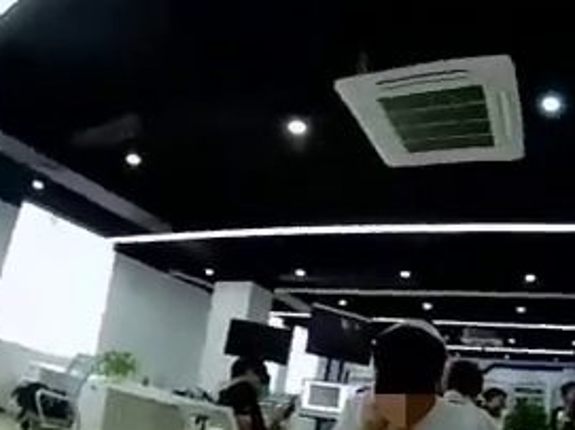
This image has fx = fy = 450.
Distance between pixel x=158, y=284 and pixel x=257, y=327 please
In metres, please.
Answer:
They're about 2.15 metres apart.
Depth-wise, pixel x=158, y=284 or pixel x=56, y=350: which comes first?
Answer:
Looks like pixel x=56, y=350.
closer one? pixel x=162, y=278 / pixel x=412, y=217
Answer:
Pixel x=412, y=217 is nearer the lens.
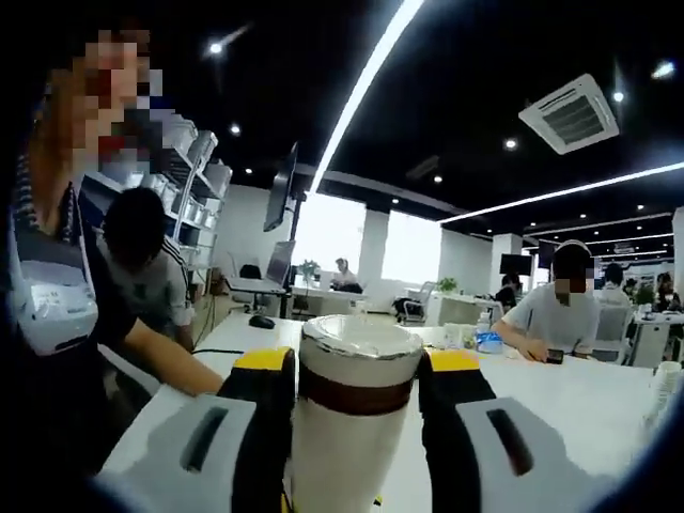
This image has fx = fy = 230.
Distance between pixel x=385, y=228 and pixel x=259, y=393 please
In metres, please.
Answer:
They're about 5.11 metres apart.
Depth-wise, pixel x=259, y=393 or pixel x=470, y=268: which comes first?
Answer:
Looks like pixel x=259, y=393.
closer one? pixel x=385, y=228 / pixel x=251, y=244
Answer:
Pixel x=251, y=244 is nearer the lens.
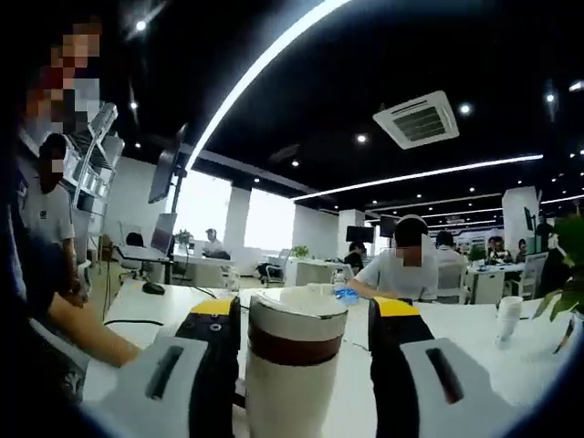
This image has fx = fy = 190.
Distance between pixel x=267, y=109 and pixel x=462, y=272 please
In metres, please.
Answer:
They're about 3.27 metres apart.
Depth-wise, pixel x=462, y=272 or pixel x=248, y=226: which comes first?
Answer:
Looks like pixel x=462, y=272.
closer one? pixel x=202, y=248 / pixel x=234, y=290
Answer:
Pixel x=234, y=290 is nearer the lens.
